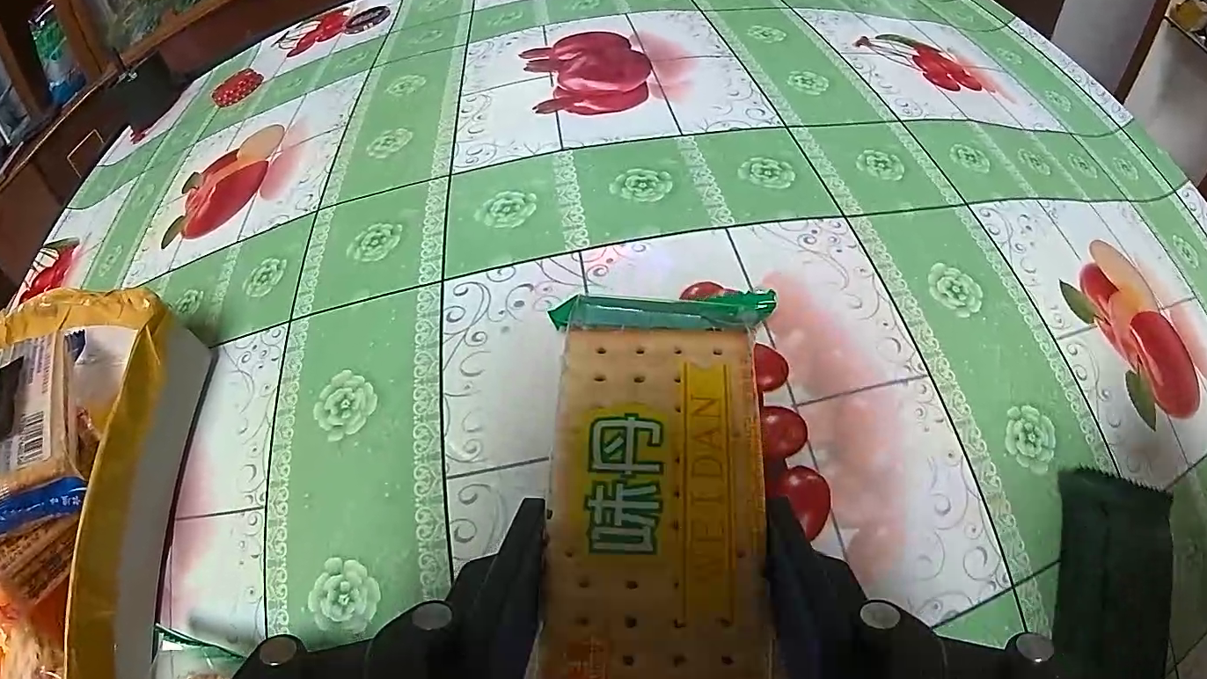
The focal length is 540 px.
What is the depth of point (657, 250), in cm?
16.9
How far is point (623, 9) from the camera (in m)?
0.27
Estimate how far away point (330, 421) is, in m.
0.14
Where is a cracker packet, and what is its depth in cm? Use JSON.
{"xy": [654, 607], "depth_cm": 9.4}
